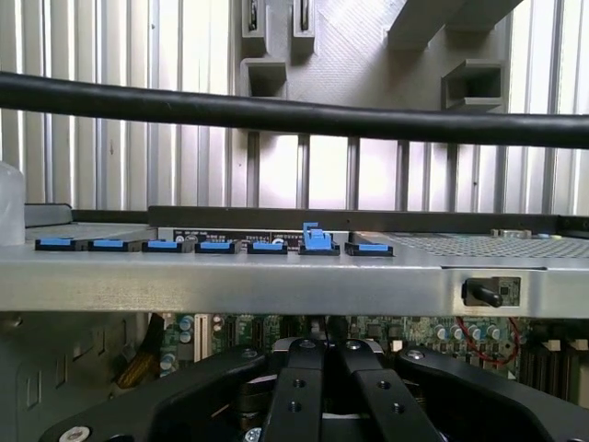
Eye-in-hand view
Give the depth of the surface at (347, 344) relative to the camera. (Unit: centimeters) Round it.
12 cm.

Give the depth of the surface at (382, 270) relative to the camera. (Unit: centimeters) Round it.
12 cm.

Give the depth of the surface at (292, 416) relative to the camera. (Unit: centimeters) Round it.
8 cm.

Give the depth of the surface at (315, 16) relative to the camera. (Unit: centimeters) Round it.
27 cm.

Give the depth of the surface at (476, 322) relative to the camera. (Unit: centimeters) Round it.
27 cm.

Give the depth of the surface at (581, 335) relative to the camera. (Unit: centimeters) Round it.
27 cm.

